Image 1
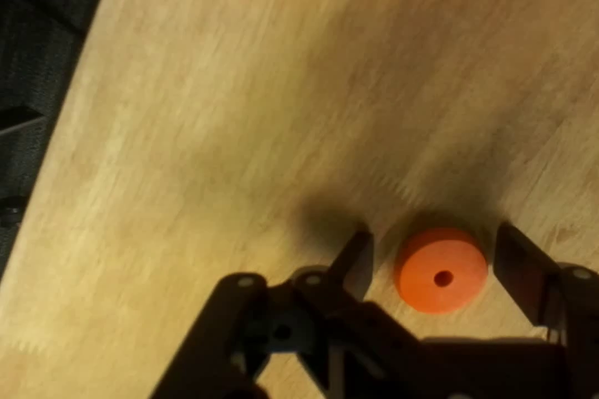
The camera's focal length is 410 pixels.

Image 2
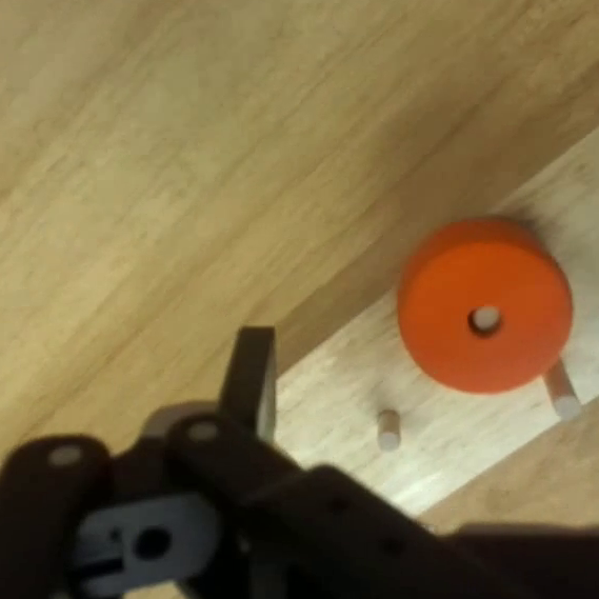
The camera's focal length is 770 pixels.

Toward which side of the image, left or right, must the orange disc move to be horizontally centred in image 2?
left
